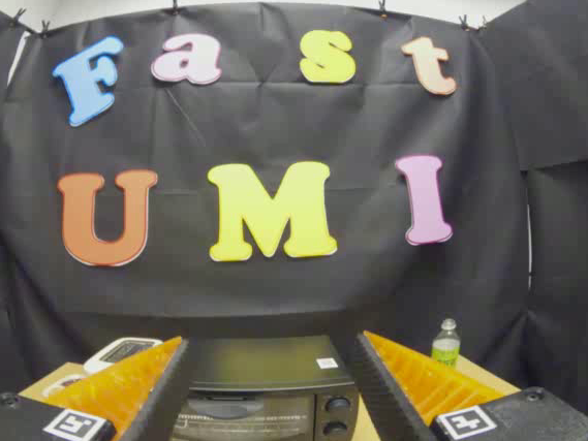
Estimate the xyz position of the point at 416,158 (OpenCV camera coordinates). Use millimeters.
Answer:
(380, -216, 978)

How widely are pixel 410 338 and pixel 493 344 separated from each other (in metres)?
0.32

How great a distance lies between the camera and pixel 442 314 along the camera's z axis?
928mm

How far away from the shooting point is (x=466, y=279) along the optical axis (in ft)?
3.10

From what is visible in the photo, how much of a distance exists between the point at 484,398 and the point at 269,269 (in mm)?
824

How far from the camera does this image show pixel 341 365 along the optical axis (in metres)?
0.49

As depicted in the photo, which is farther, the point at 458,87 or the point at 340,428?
the point at 458,87

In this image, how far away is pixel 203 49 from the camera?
1.02 meters

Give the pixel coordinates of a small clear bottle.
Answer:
(446, 343)

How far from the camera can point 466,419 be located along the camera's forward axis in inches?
2.56

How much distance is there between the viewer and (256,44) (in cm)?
104.7

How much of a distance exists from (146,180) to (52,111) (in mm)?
527

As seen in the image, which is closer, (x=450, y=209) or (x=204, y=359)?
(x=204, y=359)

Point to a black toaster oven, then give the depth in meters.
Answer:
(264, 396), 0.400 meters

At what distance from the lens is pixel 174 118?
96.8 cm

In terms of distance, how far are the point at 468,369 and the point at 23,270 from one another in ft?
4.23

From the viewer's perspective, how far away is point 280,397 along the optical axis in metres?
0.40

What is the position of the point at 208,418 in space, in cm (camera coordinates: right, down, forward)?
(-11.7, 32.8, 39.6)

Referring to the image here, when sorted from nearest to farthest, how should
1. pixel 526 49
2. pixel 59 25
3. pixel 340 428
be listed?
pixel 340 428
pixel 526 49
pixel 59 25
